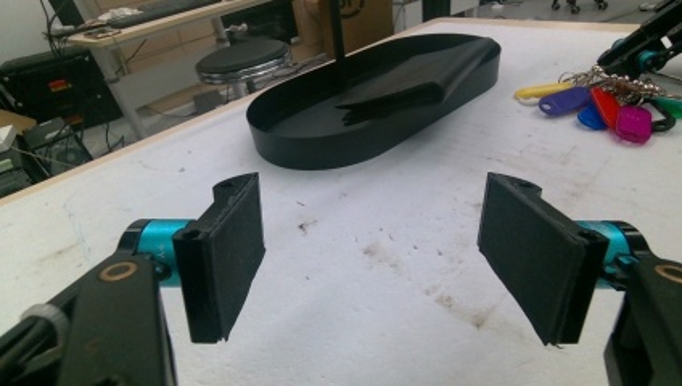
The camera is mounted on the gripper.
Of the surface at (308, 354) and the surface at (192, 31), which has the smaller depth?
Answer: surface at (308, 354)
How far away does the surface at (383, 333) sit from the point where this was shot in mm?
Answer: 162
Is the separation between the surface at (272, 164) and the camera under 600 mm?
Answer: yes
